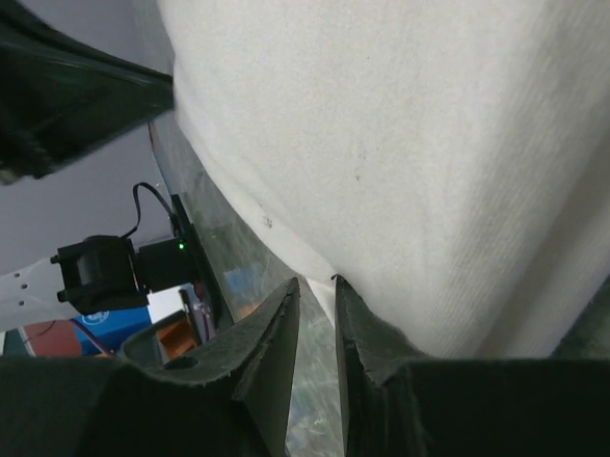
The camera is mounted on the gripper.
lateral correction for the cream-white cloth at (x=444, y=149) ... right
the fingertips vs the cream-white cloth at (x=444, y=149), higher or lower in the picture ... lower
